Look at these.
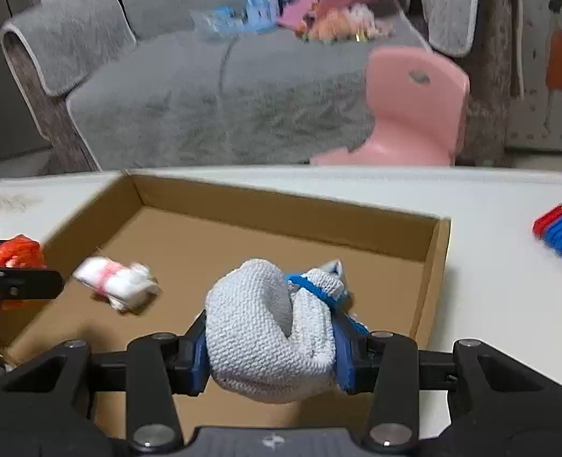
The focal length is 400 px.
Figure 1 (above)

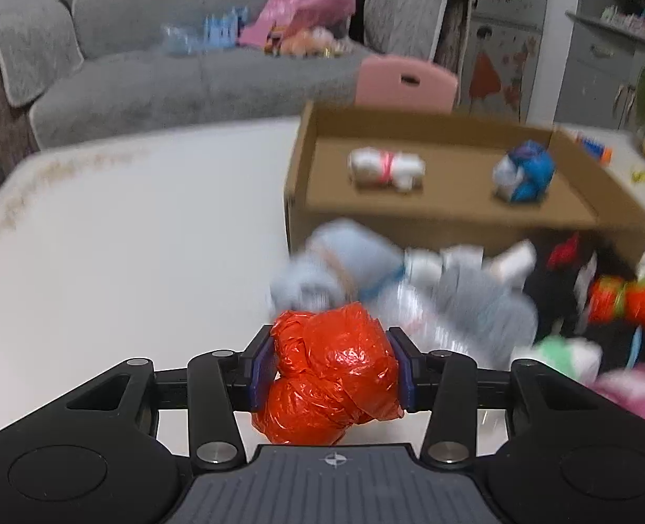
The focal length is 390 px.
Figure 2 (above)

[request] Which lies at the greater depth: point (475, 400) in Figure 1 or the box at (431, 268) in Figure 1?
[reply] the box at (431, 268) in Figure 1
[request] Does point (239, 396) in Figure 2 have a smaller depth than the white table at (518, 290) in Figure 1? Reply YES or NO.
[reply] YES
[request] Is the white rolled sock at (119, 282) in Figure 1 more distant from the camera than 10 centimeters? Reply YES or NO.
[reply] YES
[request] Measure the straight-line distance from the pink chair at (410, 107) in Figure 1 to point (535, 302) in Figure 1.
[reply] 58.4 centimeters
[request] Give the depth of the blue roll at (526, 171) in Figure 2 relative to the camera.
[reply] 32.8 centimeters
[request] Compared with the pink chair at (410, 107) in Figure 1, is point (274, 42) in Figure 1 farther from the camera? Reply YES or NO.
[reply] YES
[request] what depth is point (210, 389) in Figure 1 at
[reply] 24.1 centimeters
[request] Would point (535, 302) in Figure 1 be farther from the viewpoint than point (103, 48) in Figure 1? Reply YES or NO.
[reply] NO
